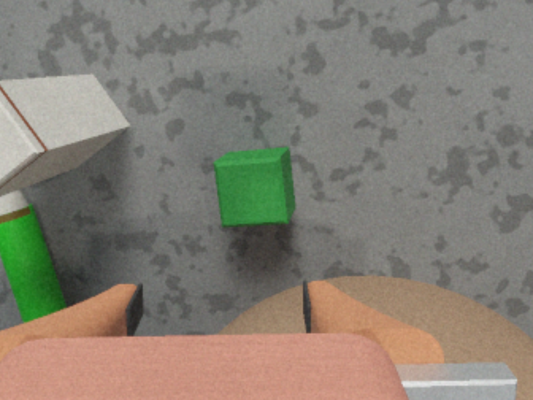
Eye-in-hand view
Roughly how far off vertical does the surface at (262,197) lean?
90 degrees
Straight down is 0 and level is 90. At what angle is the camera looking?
18 degrees
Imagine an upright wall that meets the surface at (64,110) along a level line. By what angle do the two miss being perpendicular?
90 degrees
